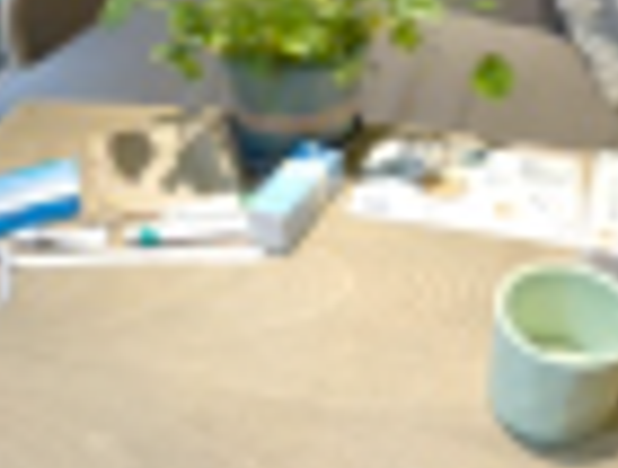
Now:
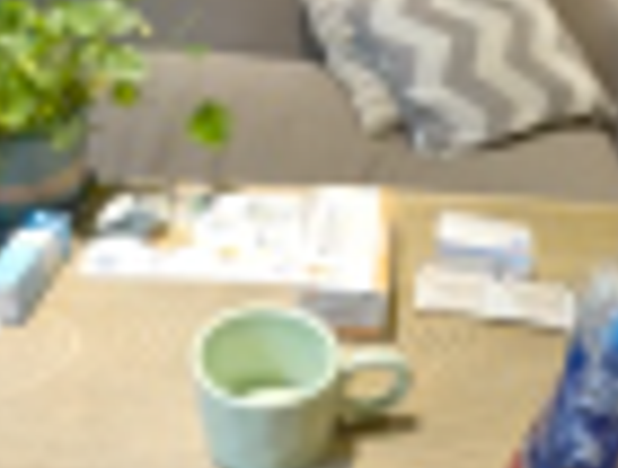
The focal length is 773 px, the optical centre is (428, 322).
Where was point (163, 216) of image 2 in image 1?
[435, 164]
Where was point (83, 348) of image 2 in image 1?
[355, 287]
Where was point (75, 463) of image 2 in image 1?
[345, 403]
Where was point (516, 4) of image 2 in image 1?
out of view
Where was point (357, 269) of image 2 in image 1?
out of view
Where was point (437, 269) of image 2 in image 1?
out of view
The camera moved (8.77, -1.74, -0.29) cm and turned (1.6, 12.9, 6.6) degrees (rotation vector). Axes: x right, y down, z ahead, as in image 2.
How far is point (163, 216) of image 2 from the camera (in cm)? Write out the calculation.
Match in image 1: (435, 164)
Lens distortion: too large to triangulate
Depth: about 75.2 cm
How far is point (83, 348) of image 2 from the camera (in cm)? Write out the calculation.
Match in image 1: (355, 287)
Lens distortion: too large to triangulate
Depth: about 59.8 cm
